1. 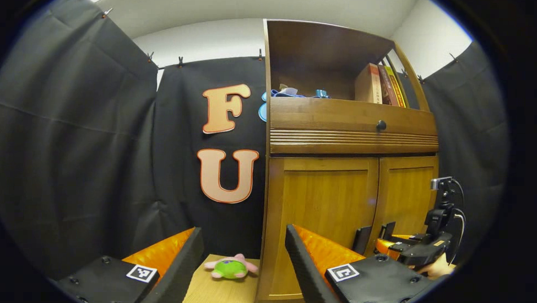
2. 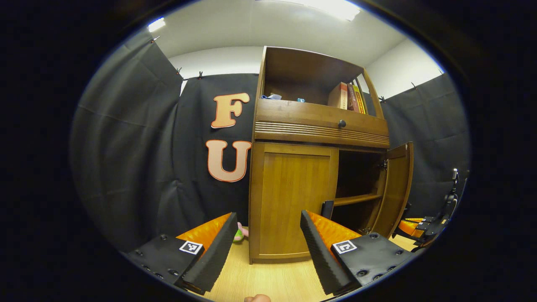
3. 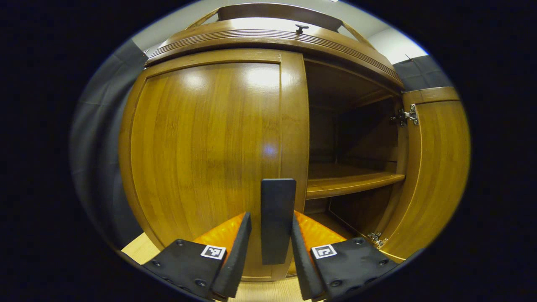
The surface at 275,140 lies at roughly 14.2 centimetres from the camera.
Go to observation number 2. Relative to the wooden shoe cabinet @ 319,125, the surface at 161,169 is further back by 27.4 centimetres.
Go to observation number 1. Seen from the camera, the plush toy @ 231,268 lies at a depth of 57.2 centimetres.
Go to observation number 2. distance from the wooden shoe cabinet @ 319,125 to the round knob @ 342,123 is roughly 8.3 centimetres
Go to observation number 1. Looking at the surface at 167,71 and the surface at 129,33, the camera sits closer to the surface at 167,71.
